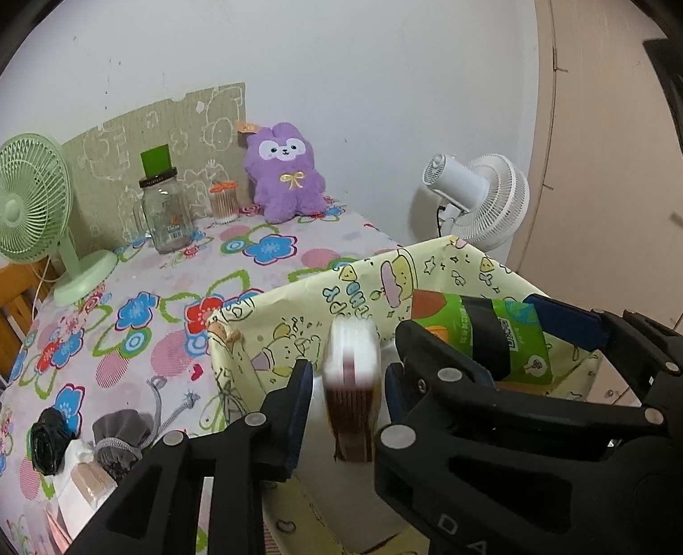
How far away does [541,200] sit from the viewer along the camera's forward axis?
0.88 meters

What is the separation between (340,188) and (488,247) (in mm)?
403

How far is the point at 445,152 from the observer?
0.74 m

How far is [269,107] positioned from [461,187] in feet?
1.57

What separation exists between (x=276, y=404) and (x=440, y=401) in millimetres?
53

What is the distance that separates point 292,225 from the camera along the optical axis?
1.563 ft

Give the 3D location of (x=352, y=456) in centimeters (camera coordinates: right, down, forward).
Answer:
(0.6, 10.3, 13.5)

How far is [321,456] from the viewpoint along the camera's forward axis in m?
0.16

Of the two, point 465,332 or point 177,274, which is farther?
point 177,274

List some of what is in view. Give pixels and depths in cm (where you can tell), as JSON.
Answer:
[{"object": "green fan", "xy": [28, 199]}, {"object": "purple plush toy", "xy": [285, 171], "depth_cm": 46.7}, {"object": "glass jar", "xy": [165, 216]}, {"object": "grey drawstring pouch", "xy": [119, 436]}, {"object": "table", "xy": [263, 270], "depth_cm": 35.9}]

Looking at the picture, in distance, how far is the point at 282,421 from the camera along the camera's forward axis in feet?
0.24

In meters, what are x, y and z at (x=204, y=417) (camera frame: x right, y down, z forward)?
(-0.113, 0.112, 0.184)

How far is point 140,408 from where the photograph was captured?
18.3cm

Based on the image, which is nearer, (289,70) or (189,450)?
(189,450)

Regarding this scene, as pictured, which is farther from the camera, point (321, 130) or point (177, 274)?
point (321, 130)

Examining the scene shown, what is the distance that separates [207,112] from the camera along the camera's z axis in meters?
0.44

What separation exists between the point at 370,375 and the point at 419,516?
6.1 centimetres

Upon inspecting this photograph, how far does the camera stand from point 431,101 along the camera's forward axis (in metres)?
0.63
